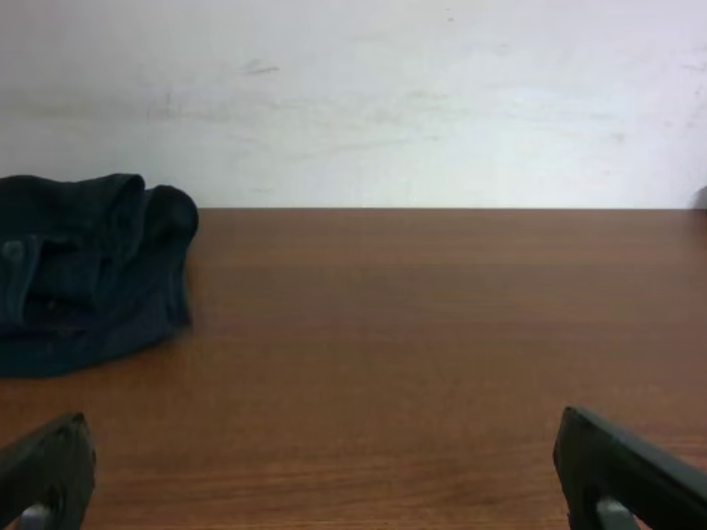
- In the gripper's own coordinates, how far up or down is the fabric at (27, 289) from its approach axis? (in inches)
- Down by 3.6 in.
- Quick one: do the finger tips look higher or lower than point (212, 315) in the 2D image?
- Lower.
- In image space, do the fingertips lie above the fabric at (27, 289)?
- No.
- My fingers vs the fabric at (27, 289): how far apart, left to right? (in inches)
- Left by 8.5 in.
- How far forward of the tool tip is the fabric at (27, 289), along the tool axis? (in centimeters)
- About 22.7 cm.
